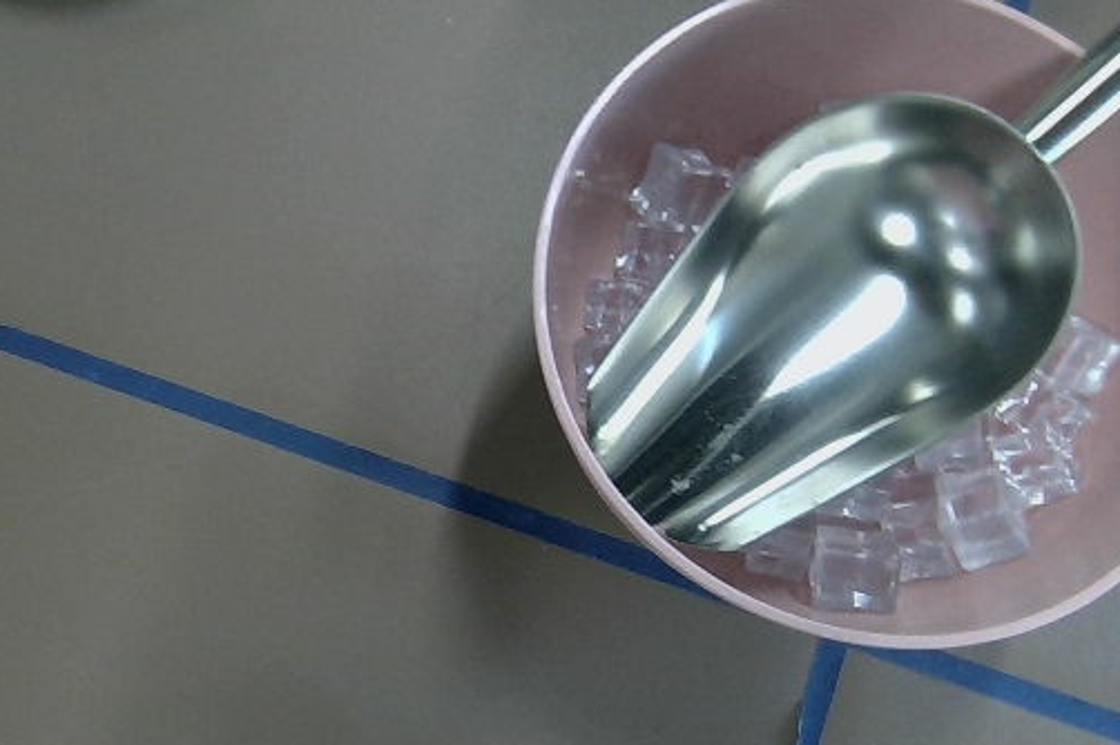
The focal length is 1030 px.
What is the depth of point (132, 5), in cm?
41.8
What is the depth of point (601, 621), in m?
0.38
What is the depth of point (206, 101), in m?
0.41
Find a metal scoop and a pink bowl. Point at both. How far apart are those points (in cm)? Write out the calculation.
Metal scoop: pixel (882, 279), depth ≈ 31.2 cm
Pink bowl: pixel (737, 74), depth ≈ 33.8 cm
Gap across the image ≈ 8.1 cm
Depth gap = 33.8 - 31.2 = 2.6 cm
Total distance = √(gap across the image² + depth gap²) = √(8.1² + 2.6²) = 8.5 cm
